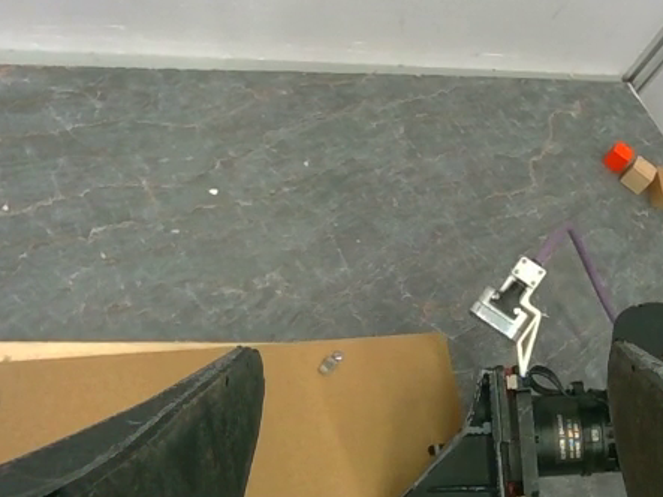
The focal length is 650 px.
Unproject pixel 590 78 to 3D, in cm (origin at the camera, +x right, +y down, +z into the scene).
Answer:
(36.7, -24.2, 88.2)

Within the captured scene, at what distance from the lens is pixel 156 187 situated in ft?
1.935

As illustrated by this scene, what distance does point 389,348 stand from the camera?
21.78 inches

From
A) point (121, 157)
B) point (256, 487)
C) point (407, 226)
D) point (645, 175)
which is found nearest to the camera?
point (256, 487)

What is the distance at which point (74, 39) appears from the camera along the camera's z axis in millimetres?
645

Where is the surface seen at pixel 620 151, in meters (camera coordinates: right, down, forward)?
(0.360, -0.122, 0.767)

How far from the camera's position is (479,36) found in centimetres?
78.5

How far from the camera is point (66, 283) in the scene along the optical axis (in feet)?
1.712

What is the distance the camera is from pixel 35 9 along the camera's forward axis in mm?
621

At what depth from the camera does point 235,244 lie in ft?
1.899

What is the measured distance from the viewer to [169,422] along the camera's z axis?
0.339 feet

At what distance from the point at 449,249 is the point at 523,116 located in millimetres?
254

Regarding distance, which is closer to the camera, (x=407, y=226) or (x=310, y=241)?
(x=310, y=241)

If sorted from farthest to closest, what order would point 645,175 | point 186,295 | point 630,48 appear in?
point 630,48 → point 645,175 → point 186,295

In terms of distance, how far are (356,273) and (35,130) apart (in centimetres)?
29.2

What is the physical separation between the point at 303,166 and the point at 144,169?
142 mm

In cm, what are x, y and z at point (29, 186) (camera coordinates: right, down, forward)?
(-23.4, -4.8, 55.9)

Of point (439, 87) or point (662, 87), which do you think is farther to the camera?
point (662, 87)

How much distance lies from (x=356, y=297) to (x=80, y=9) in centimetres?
35.6

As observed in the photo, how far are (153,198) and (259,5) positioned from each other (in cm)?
23.2

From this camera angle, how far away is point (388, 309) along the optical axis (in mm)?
583

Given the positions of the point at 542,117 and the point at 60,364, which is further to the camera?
the point at 542,117

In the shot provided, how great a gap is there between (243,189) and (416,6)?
11.69 inches
